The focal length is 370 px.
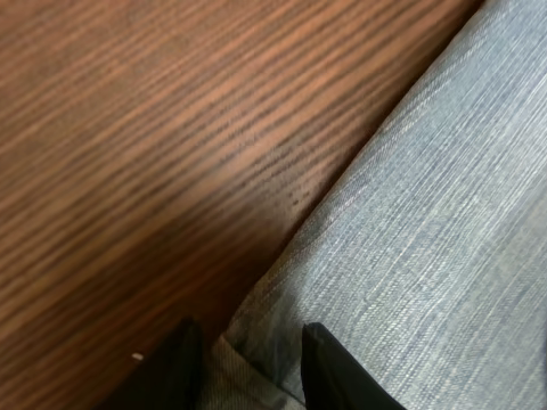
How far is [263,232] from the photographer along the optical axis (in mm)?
113

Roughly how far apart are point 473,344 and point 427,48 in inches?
3.67

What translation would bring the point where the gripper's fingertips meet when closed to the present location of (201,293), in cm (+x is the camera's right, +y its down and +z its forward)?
(-1.6, -0.8, 1.5)

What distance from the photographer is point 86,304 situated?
0.347 feet

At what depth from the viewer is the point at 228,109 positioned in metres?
0.11

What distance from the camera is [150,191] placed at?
0.11m

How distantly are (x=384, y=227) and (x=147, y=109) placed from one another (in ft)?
0.26

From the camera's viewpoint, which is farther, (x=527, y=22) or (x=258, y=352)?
(x=527, y=22)

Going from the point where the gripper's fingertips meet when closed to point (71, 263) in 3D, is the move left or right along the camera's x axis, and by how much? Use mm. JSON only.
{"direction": "left", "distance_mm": 54}

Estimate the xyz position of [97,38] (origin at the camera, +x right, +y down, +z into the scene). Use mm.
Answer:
(-54, -51, 110)

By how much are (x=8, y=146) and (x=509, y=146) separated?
0.15m

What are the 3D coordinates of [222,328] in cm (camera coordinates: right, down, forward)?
(-1.5, 3.7, 11.0)

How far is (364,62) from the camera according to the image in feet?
0.39

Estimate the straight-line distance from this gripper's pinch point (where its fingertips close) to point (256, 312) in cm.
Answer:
0.7

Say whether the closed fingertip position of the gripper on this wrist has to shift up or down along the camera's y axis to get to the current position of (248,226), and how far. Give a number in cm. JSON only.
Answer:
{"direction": "up", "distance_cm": 2.8}

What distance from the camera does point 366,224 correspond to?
108 mm

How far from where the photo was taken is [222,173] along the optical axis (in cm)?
11.2

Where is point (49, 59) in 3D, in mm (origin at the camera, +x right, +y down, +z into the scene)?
(-68, -44, 108)

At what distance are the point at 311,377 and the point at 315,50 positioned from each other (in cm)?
9.4

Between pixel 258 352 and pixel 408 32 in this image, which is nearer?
pixel 258 352

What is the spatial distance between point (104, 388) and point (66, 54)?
101mm

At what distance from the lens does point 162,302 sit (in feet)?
0.35

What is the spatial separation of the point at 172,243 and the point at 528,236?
0.356 ft

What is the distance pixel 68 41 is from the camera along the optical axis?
109 mm
